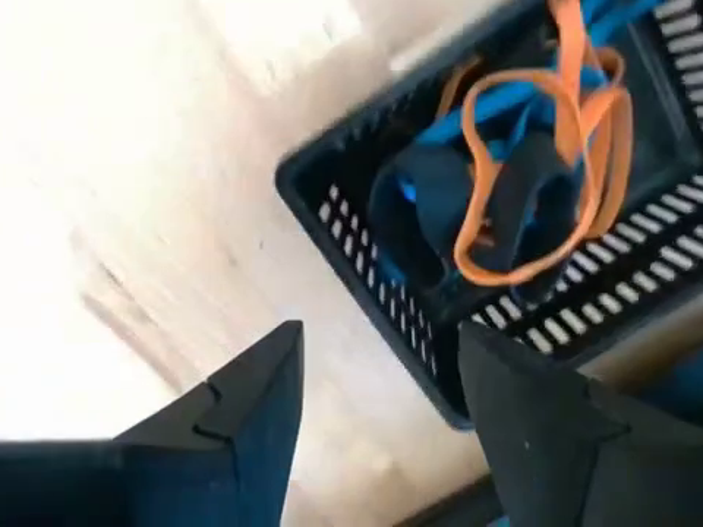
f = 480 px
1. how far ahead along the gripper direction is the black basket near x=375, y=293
4.6 centimeters
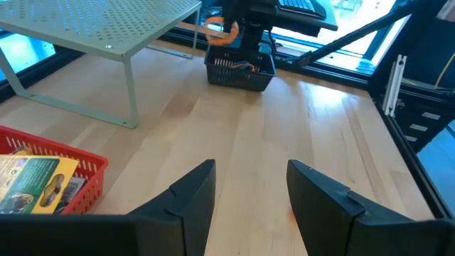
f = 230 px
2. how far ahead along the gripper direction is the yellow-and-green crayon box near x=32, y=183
9.3 centimeters
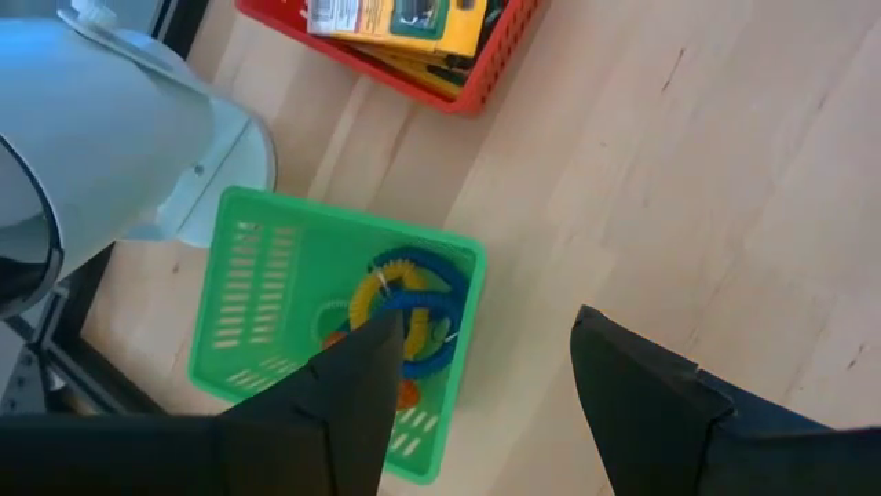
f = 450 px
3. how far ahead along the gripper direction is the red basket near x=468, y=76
13.2 centimeters
